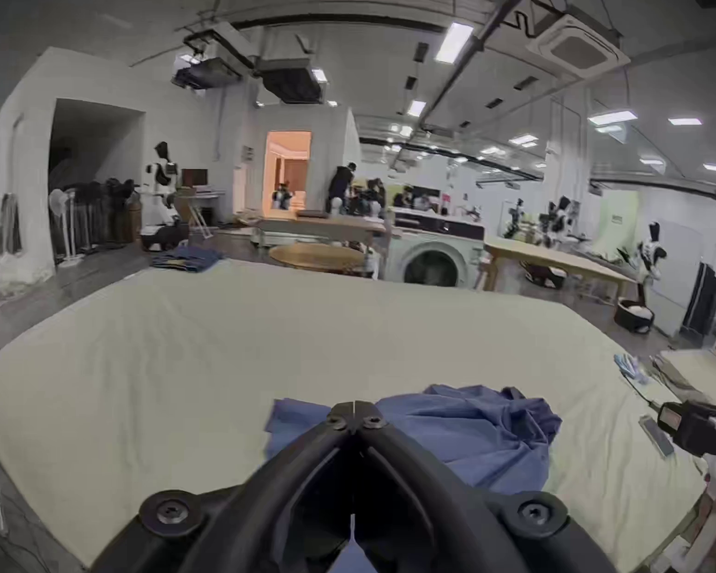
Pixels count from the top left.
- point <352, 272> depth (from camera): 1.78 m
- camera depth of point <451, 368>: 0.55 m
- front-most of point <283, 304>, point <526, 417>: point <526, 417>
- range point <352, 272> to point <283, 304>: 1.05 m
